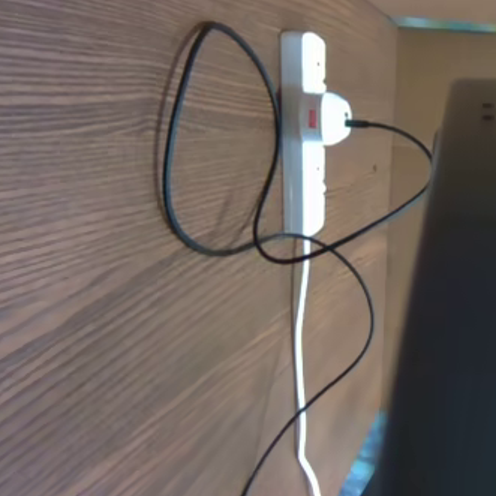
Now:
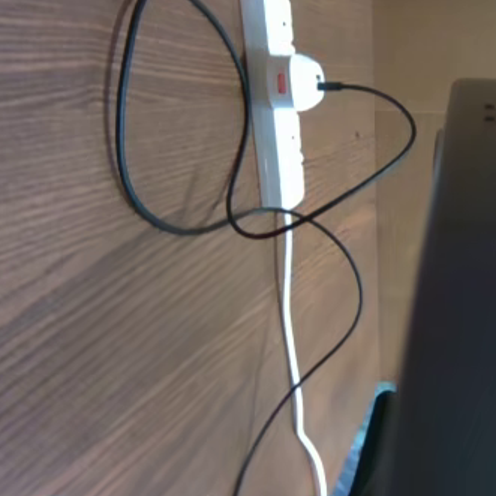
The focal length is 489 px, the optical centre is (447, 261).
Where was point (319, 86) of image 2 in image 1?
[347, 122]
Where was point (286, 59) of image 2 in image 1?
[319, 96]
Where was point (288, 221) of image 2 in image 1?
[307, 247]
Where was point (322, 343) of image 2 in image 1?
[329, 369]
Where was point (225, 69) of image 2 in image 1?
[262, 104]
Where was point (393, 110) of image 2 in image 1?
[410, 146]
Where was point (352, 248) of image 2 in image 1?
[364, 275]
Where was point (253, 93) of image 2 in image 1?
[285, 126]
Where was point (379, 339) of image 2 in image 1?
[382, 368]
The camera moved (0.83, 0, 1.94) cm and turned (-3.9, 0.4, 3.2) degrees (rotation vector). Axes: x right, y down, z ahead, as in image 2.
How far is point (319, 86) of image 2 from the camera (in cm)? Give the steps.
Same point in image 1: (347, 122)
Lens distortion: small
Without the rotation = (347, 122) rotated by (3.9, -0.4, -3.2) degrees = (332, 91)
Disparity in x = 332 - 319 = 13 px
Pixels from centre = 332 - 447 = -115 px
Depth = (focal length * move right - pixels from centre * move ahead) / disparity = (489 * 0.83 - (-115) * 1.94) / 13 = (405.87 - (-223.1)) / 13 = 628.97 / 13 = 48.4 cm
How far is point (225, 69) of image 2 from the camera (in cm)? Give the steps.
Same point in image 1: (262, 104)
Lens distortion: small
Without the rotation = (262, 104) rotated by (3.9, -0.4, -3.2) degrees = (244, 77)
Disparity in x = 244 - 225 = 19 px
Pixels from centre = 244 - 447 = -203 px
Depth = (focal length * move right - pixels from centre * move ahead) / disparity = (489 * 0.83 - (-203) * 1.94) / 19 = (405.87 - (-393.82)) / 19 = 799.69 / 19 = 42.1 cm
